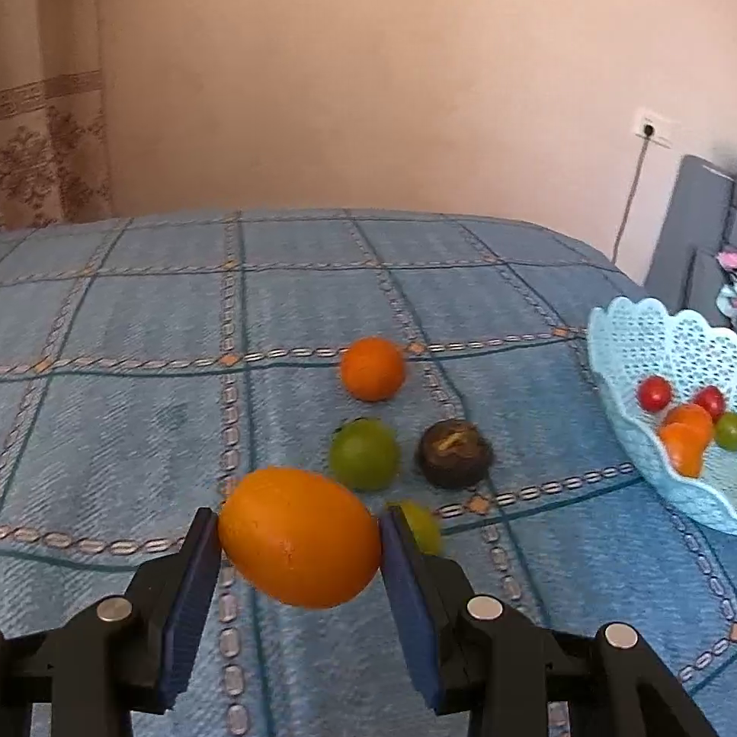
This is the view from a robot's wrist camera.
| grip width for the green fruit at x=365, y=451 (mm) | 33 |
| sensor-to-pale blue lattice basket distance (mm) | 284 |
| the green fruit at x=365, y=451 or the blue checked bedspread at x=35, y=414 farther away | blue checked bedspread |
